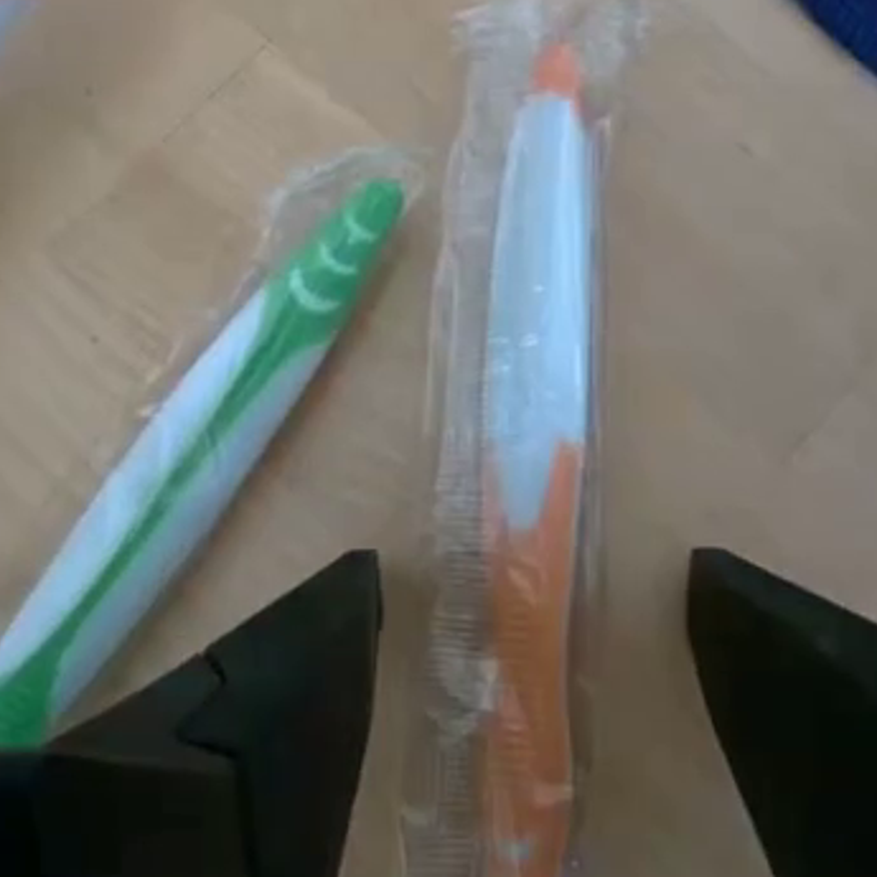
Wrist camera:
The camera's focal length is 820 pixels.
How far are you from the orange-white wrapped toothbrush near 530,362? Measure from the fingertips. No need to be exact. 3 cm.
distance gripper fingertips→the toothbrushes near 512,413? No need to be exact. Something like 2 cm.
